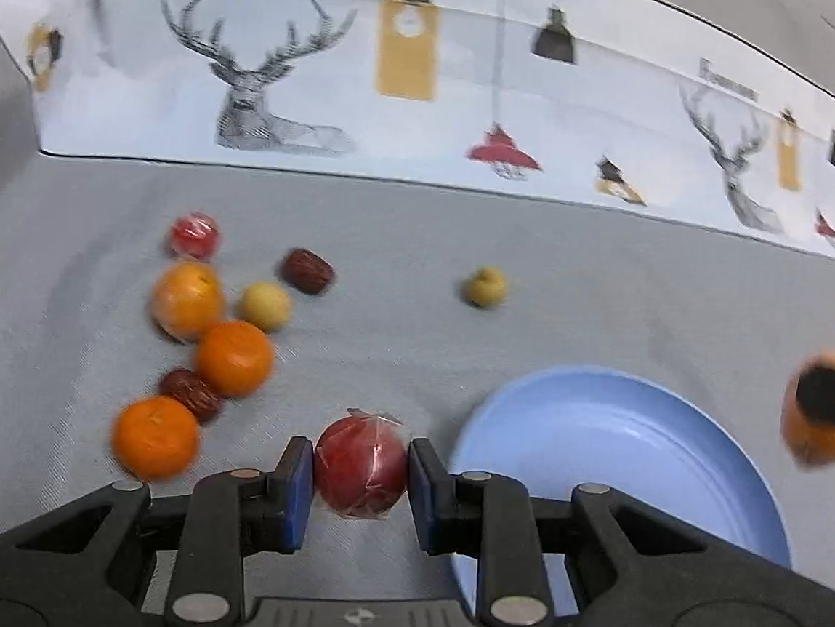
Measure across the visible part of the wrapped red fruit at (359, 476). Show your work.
Actual span ≈ 2.8 cm
Endpoints: (357, 517), (364, 412)
Span in the image = √((364 - 357)² + (517 - 412)²) = 105 px
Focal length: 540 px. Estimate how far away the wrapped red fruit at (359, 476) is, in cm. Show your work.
Distance from the camera = focal length × actual span / span in the image = 540 × 2.8 / 105 = 14.4 cm
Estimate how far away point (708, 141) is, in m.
0.578
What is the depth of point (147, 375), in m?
0.253
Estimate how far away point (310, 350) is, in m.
0.293
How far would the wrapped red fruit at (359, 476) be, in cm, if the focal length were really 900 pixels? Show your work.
Distance from the camera = focal length × actual span / span in the image = 900 × 2.8 / 105 = 24.0 cm
